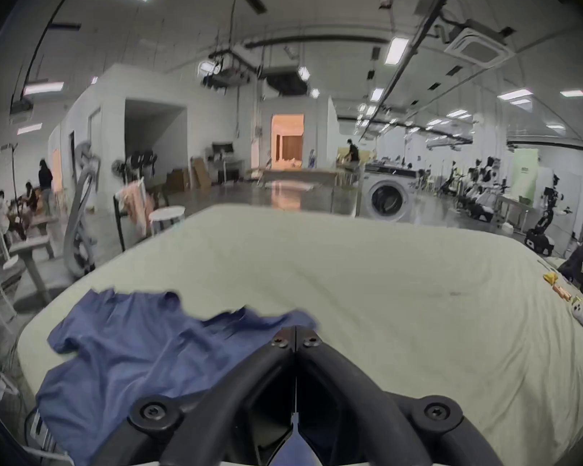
Q1. The surface at 135,280 is how far from the camera (feet)?
A1. 1.3 ft

Q2. How far would I have to move to get from the surface at 418,85 to the surface at 179,102 in a straight line (feet)?
A2. 29.0 ft

Q3. How far does the surface at 179,102 lie from the point of view of this shot (feet)?
A3. 13.0 ft

Q4. At what distance from the camera does the surface at 238,159 appear (feet)?
A4. 20.3 ft

Q5. Determine whether the surface at 321,133 or the surface at 330,277 is closer to the camera.
A5. the surface at 330,277

Q6. How far does the surface at 179,140 lie from the point of view of this shot (feet)?
A6. 15.1 ft

